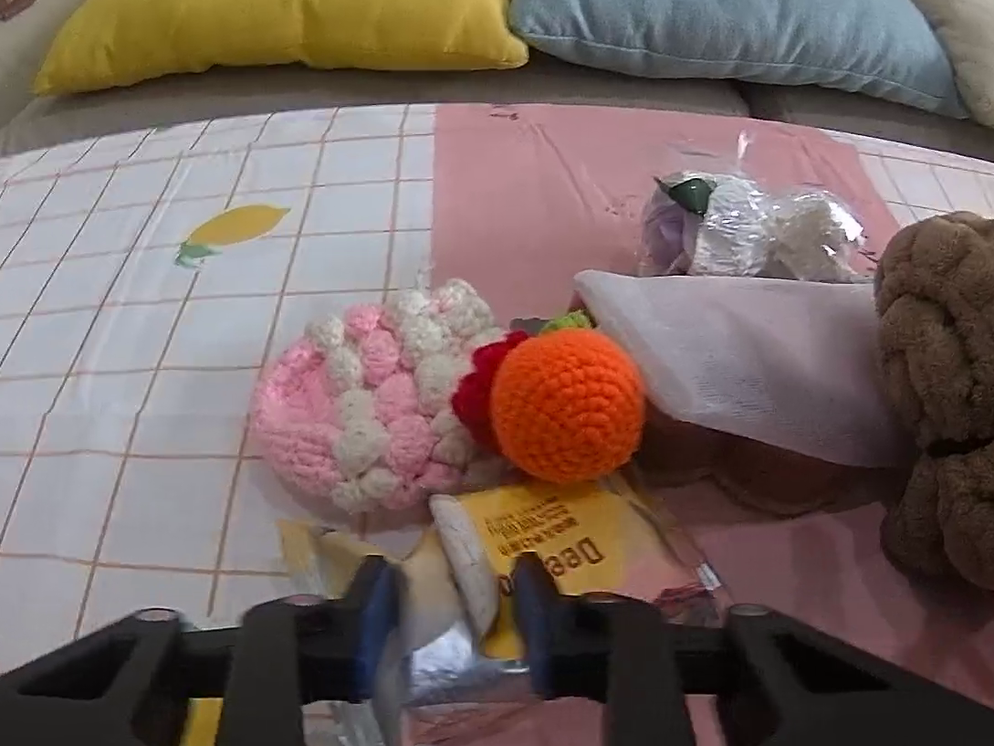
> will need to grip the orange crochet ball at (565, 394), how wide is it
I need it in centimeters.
4.1 centimeters
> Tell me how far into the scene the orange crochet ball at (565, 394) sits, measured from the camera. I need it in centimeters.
17.2 centimeters
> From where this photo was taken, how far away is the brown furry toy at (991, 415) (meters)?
0.162 meters
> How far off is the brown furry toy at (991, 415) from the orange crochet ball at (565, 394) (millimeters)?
136 millimeters
